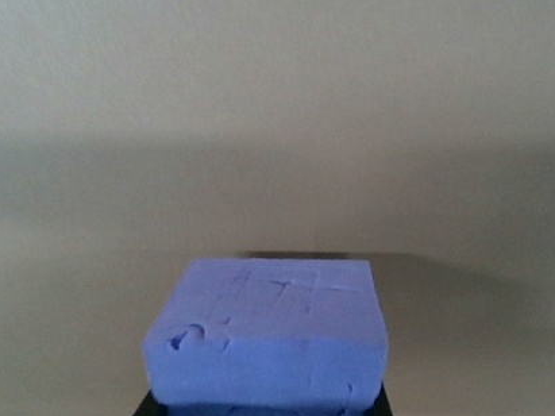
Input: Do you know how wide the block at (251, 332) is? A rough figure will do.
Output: About 0.06 m
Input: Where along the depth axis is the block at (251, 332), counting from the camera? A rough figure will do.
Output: About 0.13 m
